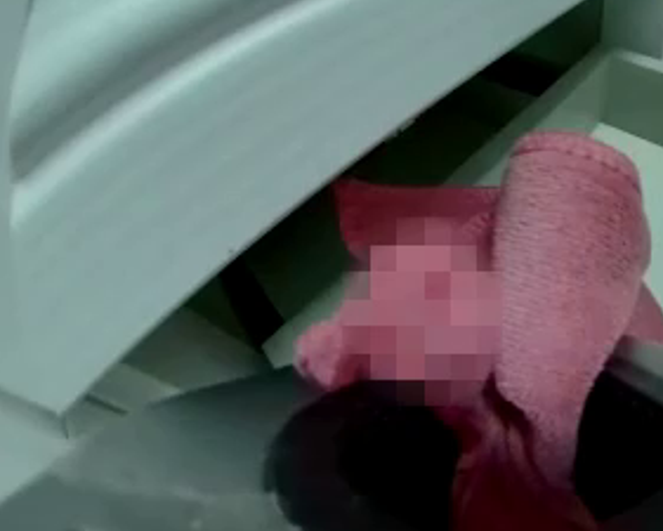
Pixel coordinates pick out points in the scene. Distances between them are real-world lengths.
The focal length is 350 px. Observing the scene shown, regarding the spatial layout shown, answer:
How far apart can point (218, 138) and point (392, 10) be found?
35mm

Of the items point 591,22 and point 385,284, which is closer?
point 385,284

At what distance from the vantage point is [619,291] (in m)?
0.06

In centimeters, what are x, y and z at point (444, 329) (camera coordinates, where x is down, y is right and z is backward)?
(1.4, 2.2, -7.4)

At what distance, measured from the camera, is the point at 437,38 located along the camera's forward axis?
57mm

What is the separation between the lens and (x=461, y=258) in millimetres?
79

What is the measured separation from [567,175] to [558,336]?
0.118 feet

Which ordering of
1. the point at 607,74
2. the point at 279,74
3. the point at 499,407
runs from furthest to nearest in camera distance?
the point at 607,74, the point at 499,407, the point at 279,74

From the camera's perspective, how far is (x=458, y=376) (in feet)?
0.24

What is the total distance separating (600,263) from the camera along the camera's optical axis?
63 millimetres

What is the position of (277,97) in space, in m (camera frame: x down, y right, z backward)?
(-0.024, -0.010, -0.053)

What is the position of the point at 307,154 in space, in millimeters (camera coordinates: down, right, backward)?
(-19, -5, -62)

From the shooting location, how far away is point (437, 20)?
54 millimetres

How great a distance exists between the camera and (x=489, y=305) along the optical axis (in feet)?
0.23

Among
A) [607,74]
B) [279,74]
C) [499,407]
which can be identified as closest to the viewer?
[279,74]

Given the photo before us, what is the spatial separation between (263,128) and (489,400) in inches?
2.66

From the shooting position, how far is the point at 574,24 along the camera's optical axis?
0.17 metres

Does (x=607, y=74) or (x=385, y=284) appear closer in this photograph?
(x=385, y=284)

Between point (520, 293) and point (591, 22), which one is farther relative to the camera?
point (591, 22)

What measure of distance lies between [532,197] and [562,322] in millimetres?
28

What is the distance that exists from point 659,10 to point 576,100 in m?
0.09

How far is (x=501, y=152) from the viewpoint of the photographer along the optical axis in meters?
0.15
